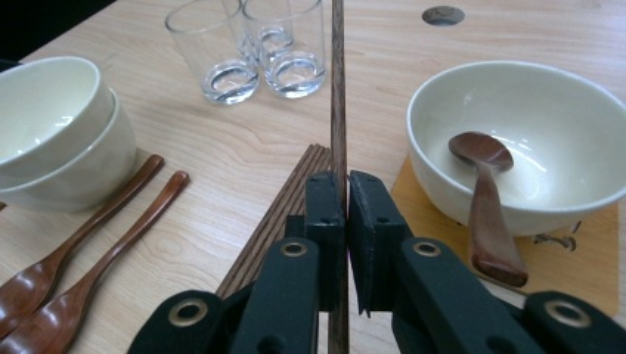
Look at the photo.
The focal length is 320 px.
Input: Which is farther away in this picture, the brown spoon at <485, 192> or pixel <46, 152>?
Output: pixel <46, 152>
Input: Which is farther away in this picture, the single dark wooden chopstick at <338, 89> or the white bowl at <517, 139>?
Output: white bowl
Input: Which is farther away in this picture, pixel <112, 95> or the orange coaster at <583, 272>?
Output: pixel <112, 95>
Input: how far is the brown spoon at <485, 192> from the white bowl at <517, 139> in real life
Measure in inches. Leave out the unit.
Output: 4.5
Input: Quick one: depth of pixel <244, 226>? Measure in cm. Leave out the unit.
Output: 24.6
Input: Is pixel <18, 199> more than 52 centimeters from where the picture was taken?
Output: No.
